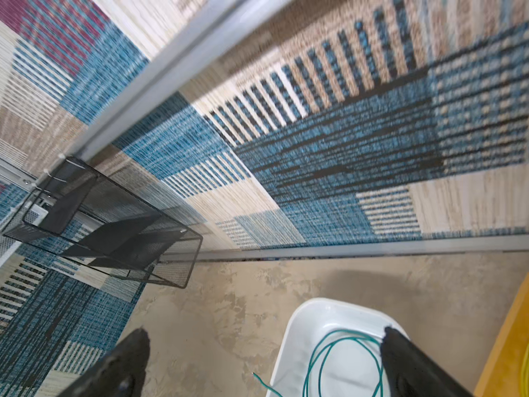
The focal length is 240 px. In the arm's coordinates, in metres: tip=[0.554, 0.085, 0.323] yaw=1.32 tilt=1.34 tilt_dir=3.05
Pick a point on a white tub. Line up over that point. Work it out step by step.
White tub: pixel (333, 315)
Going straight down, the gripper lands: below the picture
Gap right in the picture ≈ -0.054 m
Gap up in the picture ≈ 0.125 m
Picture right, in the arm's axes = (cos(yaw), sin(yaw)) = (cos(1.32), sin(1.32)) = (0.248, 0.969)
Picture up, in the arm's axes = (-sin(yaw), cos(yaw)) = (-0.969, 0.248)
Move = gap right · picture right + gap up · picture up = -0.054 · (0.248, 0.969) + 0.125 · (-0.969, 0.248) = (-0.135, -0.021) m
New position = tip + move = (0.554, 0.085) + (-0.135, -0.021) = (0.419, 0.064) m
Length of the move = √((-0.135)² + (-0.021)²) = 0.137 m
Lined up already (within 0.02 m)? 0.137 ≥ 0.02, so no
